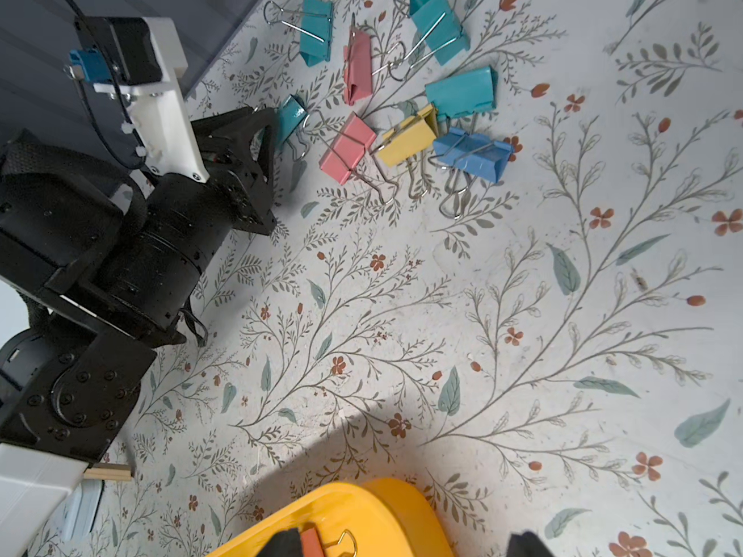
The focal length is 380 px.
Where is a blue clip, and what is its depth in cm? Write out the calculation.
Position in the image: (460, 95)
Edge pixels: (433, 104), (494, 86)
Span in pixels = sqrt((494 - 433)**2 + (104 - 86)**2) = 64 px
True span ~ 4.5 cm
Distance from the camera = focal length * true span / span in pixels = 380 * 4.5 / 64 = 26.7 cm
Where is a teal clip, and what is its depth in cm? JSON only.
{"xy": [437, 22], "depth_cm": 26.8}
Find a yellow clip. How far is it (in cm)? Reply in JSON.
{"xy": [410, 138], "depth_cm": 29.2}
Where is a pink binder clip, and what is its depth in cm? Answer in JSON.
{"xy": [357, 50], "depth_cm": 32.9}
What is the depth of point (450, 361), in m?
0.284
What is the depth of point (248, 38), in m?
0.429
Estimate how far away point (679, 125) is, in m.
0.223
